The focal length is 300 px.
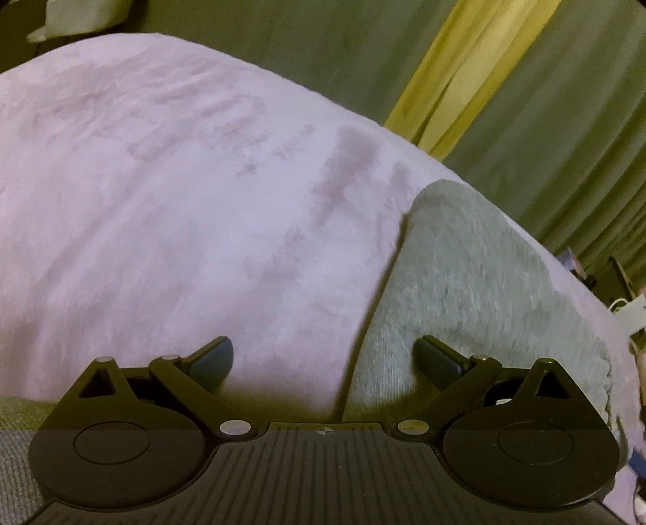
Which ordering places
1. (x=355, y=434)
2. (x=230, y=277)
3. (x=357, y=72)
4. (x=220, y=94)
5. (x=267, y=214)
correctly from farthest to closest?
(x=357, y=72) → (x=220, y=94) → (x=267, y=214) → (x=230, y=277) → (x=355, y=434)

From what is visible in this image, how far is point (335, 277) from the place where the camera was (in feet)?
0.621

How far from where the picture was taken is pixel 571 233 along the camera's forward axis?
1.050 meters

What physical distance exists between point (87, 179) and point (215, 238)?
0.103 metres

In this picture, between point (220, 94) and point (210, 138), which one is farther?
point (220, 94)

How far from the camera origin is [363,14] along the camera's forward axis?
0.738 meters

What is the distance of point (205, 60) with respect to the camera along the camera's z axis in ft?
1.020

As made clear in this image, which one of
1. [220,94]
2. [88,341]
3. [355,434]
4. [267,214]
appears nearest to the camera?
[355,434]

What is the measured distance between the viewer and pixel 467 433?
0.056m

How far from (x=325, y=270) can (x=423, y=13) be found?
1012 mm

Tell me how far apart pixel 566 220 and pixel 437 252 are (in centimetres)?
131.0

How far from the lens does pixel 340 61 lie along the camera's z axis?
87.5 centimetres

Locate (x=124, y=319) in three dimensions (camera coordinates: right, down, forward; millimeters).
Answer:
(-99, 25, 124)

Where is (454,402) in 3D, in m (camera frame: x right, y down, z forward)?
(0.034, 0.036, 0.071)

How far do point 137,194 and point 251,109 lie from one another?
0.517ft

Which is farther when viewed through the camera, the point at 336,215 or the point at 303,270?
the point at 336,215

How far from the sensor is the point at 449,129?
96.0 cm

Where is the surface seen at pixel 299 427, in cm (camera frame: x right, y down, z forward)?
(-0.6, 3.6, 6.3)

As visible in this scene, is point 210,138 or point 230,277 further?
point 210,138

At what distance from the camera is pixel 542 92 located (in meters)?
0.748

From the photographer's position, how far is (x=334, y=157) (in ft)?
0.906

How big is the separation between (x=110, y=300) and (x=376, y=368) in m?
0.137

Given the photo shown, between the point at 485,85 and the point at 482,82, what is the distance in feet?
0.072
